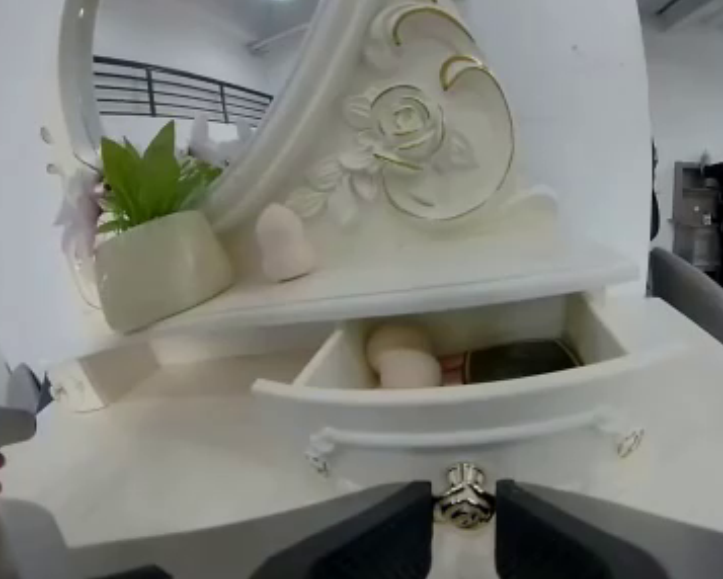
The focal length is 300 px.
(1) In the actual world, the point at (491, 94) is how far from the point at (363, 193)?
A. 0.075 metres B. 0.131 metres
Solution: B
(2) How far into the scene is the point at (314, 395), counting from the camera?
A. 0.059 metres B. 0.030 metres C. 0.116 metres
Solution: C
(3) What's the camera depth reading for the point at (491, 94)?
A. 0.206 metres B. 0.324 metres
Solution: A
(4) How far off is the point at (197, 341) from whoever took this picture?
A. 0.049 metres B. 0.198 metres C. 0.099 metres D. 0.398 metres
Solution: D
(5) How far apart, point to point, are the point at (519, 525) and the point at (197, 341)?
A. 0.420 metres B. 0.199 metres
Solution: A
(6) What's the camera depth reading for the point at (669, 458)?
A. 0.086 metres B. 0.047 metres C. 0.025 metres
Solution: A
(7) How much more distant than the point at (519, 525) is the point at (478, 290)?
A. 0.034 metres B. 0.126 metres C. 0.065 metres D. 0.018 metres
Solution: C
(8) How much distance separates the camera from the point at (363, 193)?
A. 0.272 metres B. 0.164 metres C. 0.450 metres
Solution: A
